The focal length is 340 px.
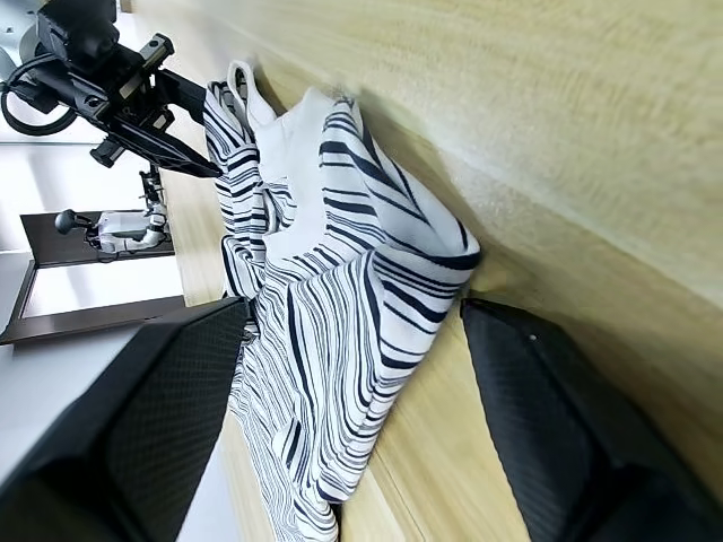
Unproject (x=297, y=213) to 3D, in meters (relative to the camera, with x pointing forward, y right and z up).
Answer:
(0.165, -0.033, 0.037)

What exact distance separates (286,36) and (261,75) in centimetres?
4.4

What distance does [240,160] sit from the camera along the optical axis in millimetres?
211

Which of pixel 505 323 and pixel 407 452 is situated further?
pixel 407 452

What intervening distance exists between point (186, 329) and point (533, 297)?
0.235 ft

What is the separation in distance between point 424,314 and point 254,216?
0.529 ft

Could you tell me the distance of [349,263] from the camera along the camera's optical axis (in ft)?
0.404

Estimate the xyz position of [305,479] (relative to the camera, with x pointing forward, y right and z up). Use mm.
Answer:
(202, -35, -111)

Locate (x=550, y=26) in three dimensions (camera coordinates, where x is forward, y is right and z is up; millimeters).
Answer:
(61, 33, 47)

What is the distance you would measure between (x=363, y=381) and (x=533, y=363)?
7.2 centimetres

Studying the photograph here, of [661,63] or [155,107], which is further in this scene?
[155,107]

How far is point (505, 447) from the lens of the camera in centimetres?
7.4

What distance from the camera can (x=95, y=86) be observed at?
21.8 cm

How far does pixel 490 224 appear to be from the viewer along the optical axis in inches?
3.14

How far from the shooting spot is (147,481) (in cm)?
5.7

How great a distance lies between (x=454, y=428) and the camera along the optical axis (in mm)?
107

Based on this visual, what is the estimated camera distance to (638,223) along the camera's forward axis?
55 millimetres

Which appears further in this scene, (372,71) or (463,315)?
(372,71)

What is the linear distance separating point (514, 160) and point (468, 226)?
1.8 cm

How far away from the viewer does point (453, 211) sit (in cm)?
8.4

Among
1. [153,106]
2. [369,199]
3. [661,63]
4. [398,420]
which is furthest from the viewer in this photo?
[153,106]

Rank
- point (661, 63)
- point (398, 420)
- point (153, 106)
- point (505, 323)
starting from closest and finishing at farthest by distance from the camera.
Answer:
point (661, 63) → point (505, 323) → point (398, 420) → point (153, 106)

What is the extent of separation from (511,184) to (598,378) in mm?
42
